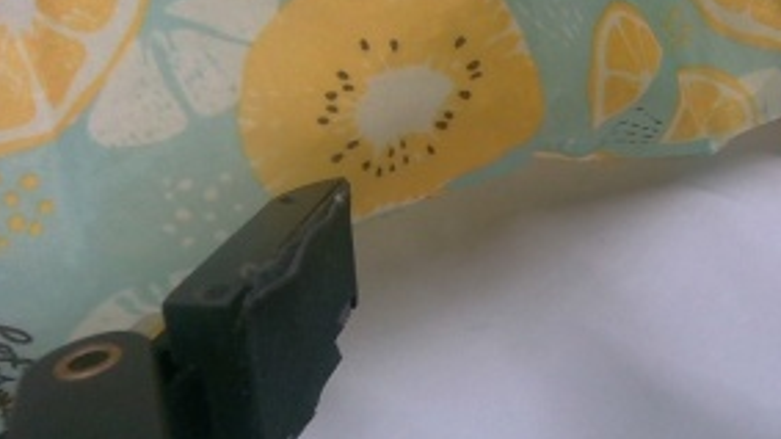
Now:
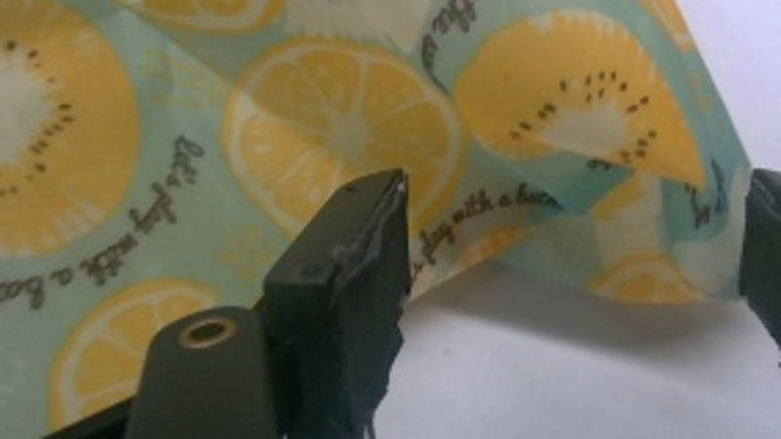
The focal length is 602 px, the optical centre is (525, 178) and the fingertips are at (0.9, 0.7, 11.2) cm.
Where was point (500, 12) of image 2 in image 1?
out of view
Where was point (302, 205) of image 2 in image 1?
out of view
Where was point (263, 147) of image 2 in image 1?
out of view
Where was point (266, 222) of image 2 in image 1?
[690, 5]
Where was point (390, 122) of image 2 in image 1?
out of view
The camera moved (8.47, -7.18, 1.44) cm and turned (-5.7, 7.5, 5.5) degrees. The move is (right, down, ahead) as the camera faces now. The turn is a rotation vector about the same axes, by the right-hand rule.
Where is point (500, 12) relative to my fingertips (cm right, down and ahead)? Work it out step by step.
Same point in image 1: out of view, so can't triangulate
Estimated depth ≈ 12.3 cm
Right of the camera = (x - centre x) × depth / focal length = (500 - 525) × 12.3 / 602 = -0.5 cm
Down from the camera = (y - centre y) × depth / focal length = (12 - 178) × 12.3 / 602 = -3.4 cm
From the fingertips = (right, down, depth) - fingertips = (-0.5, -3.4, 12.3) - (0.9, 0.7, 11.2) = (-1.4, -4.1, 1.1) cm
If I closed now, would that point be between the fingertips? no
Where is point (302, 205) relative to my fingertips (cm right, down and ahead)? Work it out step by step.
Same point in image 1: out of view, so can't triangulate
Estimated depth ≈ 14.5 cm
Right of the camera = (x - centre x) × depth / focal length = (302 - 525) × 14.5 / 602 = -5.4 cm
Down from the camera = (y - centre y) × depth / focal length = (205 - 178) × 14.5 / 602 = 0.7 cm
From the fingertips = (right, down, depth) - fingertips = (-5.4, 0.7, 14.5) - (0.9, 0.7, 11.2) = (-6.3, 0.0, 3.3) cm
If I closed now, would that point be between the fingertips? no
